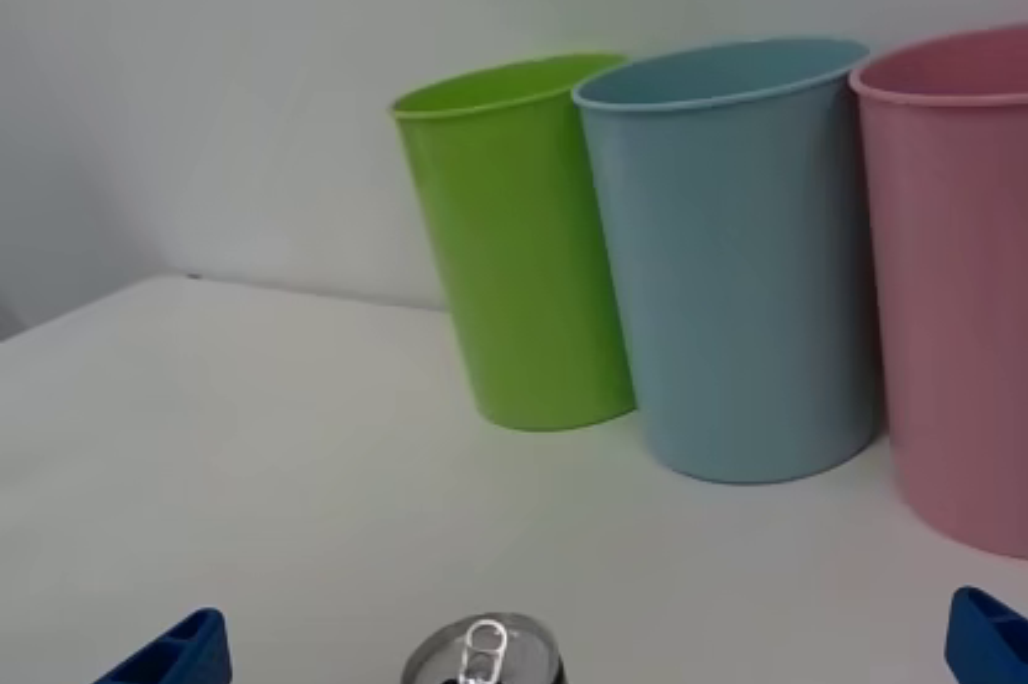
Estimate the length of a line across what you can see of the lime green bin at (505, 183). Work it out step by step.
Real size ≈ 26.3 cm
Opposite edges: (505, 67), (518, 427)
Size in pixels = √((518 − 505)² + (427 − 67)²) = 360 px
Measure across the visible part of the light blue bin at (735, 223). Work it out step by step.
Real size ≈ 26.5 cm
Opposite edges: (719, 46), (734, 480)
Size in pixels = √((734 − 719)² + (480 − 46)²) = 434 px
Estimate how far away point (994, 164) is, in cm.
38.3
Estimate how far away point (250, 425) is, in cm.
74.7
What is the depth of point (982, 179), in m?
0.389
